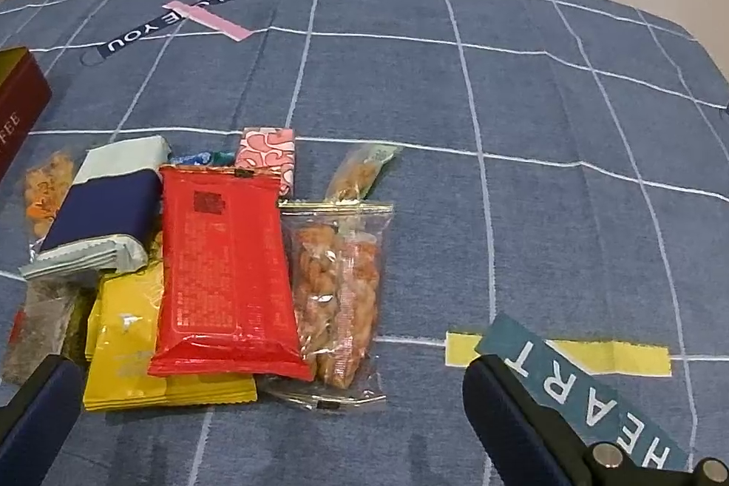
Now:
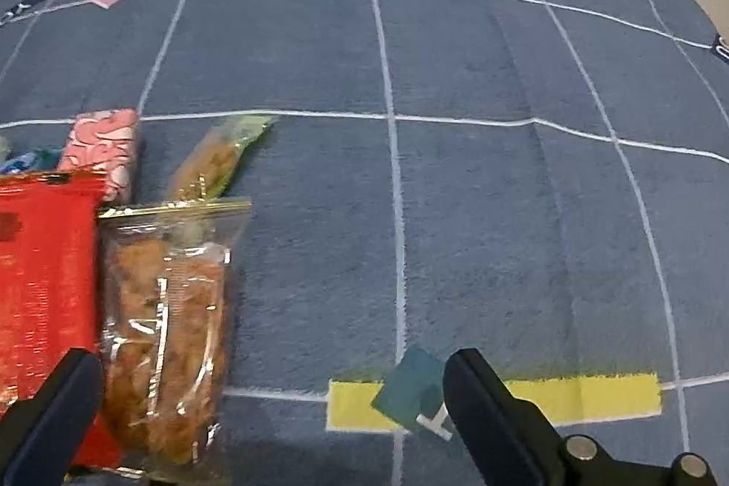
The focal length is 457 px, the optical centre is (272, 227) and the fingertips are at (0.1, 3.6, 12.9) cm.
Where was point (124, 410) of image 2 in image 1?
[308, 343]
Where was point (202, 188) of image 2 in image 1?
[355, 193]
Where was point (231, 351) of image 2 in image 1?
[379, 309]
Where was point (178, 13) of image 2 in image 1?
[305, 55]
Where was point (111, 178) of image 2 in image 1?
[284, 178]
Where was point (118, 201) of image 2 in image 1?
[289, 196]
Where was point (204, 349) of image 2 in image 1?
[367, 304]
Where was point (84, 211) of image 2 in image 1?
[271, 199]
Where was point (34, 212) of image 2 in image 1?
[233, 195]
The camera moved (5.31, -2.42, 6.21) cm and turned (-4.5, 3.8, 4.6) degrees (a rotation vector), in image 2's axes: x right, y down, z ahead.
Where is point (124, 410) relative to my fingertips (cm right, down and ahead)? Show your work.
Same point in image 1: (308, 343)
Lens distortion: too large to triangulate
Depth ≈ 13.2 cm
Right of the camera ≈ -4.7 cm
Down from the camera ≈ 5.8 cm
From the fingertips = (right, down, depth) − fingertips = (-4.7, 5.8, 13.2) − (0.1, 3.6, 12.9) = (-4.8, 2.2, 0.3) cm
Between the fingers? no
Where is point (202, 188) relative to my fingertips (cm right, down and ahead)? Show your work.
Same point in image 1: (355, 193)
Lens distortion: small
Without the rotation = (355, 193) rotated by (4.5, -3.8, -4.6) degrees = (320, 152)
Disparity in x = 320 − 202 = 118 px
Pixels from centre = 320 − 272 = 48 px
Depth = (focal length × move right − pixels from centre × move ahead) ÷ disparity = (457 × 5.31 − 48 × 6.21) ÷ 118 = (2426.67 − 298.08) ÷ 118 = 2128.59 ÷ 118 = 18.0 cm
Right of the camera = (x − centre x) × depth ÷ focal length = (202 − 272) × 18.0 ÷ 457 = -2.8 cm
Down from the camera = (y − centre y) × depth ÷ focal length = (188 − 227) × 18.0 ÷ 457 = -1.5 cm
From the fingertips = (right, down, depth) − fingertips = (-2.8, -1.5, 18.0) − (0.1, 3.6, 12.9) = (-2.9, -5.1, 5.1) cm
Between the fingers? no
